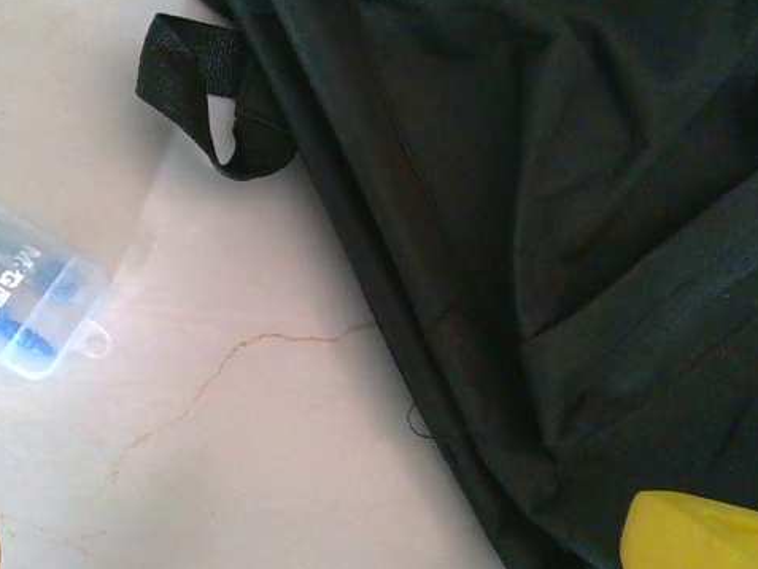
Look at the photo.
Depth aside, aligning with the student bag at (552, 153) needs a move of 8.5 cm to the right and 2.3 cm up.
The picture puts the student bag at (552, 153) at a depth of 21.4 cm.
